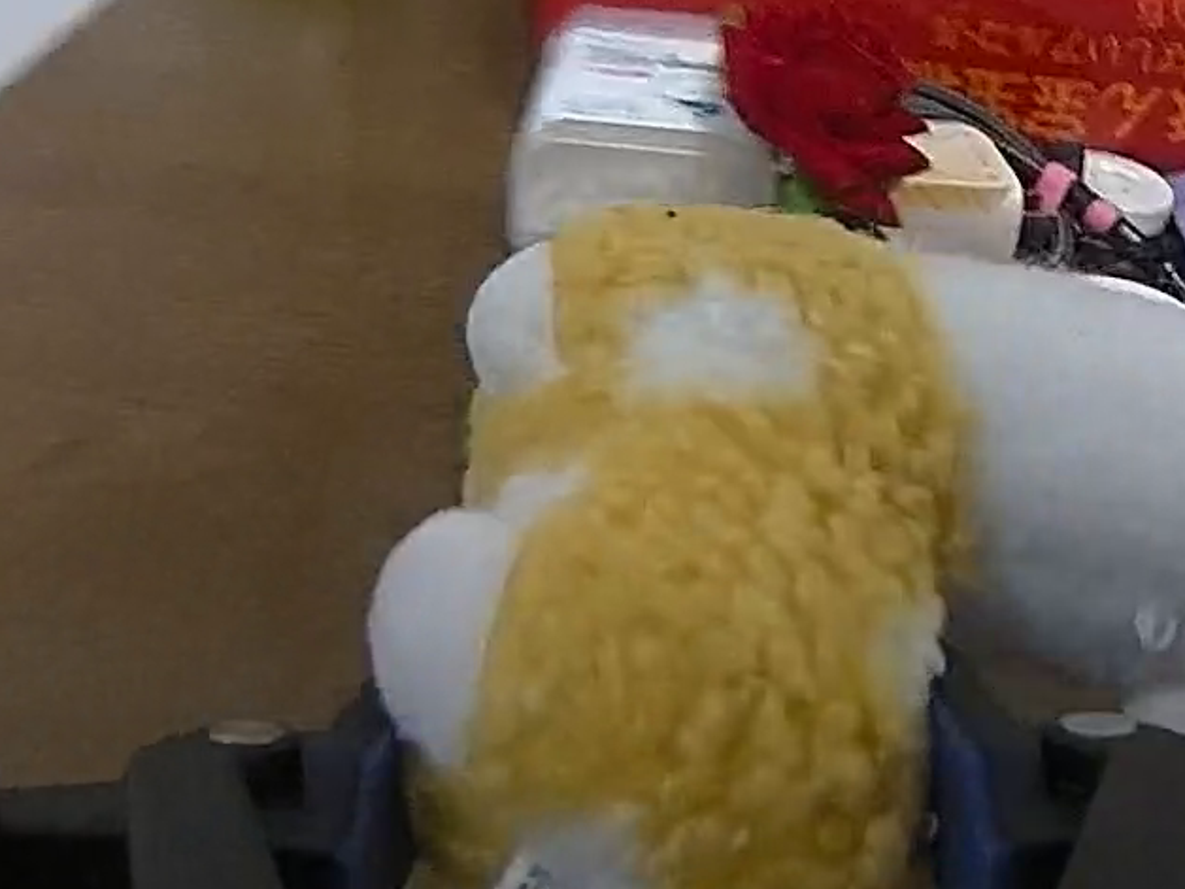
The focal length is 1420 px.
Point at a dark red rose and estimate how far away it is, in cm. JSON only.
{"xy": [812, 82], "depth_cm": 31.7}
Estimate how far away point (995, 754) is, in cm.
10.8
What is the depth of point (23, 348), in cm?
30.1
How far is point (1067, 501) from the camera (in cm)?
14.9
